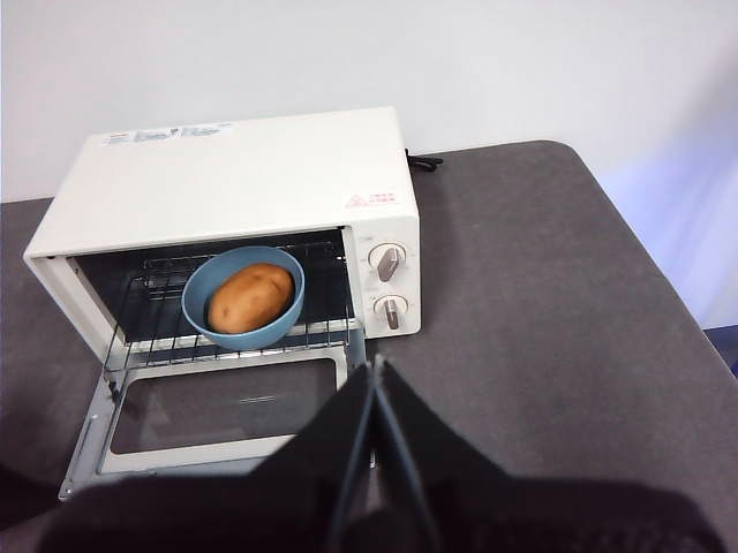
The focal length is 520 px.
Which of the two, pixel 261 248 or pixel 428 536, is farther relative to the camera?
pixel 261 248

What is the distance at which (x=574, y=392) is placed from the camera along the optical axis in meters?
0.564

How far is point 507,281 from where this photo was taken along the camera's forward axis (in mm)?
681

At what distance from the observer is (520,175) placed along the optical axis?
845mm

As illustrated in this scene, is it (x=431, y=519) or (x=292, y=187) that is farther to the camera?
(x=292, y=187)

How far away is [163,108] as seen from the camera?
77.4cm

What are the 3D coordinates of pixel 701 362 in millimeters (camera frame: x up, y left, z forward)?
(-98, -361, 584)

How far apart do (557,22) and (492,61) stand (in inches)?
3.97

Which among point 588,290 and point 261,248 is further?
point 588,290

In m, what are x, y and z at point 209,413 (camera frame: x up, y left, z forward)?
(-0.150, 0.183, 0.565)

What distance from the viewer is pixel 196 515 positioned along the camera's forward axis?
0.052 meters

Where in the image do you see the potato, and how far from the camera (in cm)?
(248, 297), 49.7 cm

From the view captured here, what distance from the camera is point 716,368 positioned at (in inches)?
22.71

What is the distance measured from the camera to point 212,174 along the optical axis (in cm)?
53.2

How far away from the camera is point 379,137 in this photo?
566 millimetres

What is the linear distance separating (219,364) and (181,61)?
16.97 inches

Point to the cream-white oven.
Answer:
[241,173]

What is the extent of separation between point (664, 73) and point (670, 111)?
0.079 meters

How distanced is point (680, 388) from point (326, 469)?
593 mm

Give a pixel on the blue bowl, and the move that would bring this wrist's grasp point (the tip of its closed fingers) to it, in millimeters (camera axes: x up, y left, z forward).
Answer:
[202,318], offset (-18, 174, 382)
